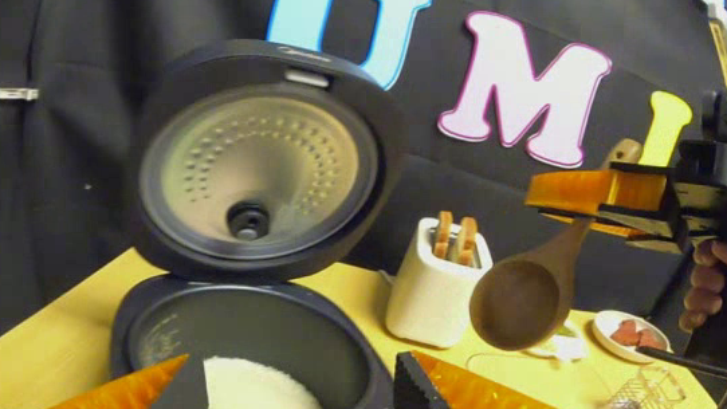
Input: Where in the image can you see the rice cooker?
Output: 248,400
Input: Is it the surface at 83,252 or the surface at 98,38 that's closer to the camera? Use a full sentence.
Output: From the camera's viewpoint, the closer of the surface at 83,252 and the surface at 98,38 is the surface at 98,38.
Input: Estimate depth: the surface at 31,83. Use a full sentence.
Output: The distance between the lens and the surface at 31,83 is 68.9 cm.
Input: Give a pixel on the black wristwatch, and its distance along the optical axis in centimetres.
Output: I can't find the black wristwatch in this picture.
